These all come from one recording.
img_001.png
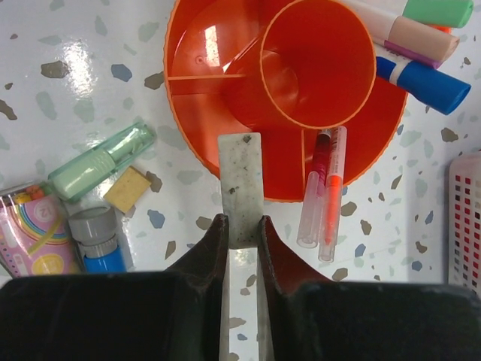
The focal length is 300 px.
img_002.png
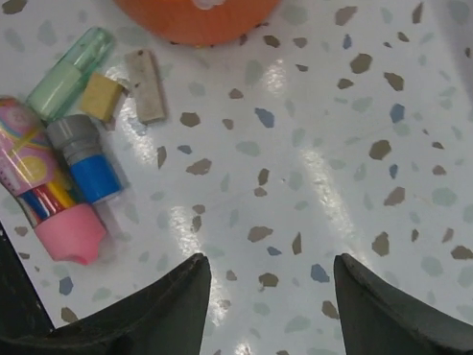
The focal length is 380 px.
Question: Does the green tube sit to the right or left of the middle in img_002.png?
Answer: Left

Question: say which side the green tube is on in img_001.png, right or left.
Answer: Right

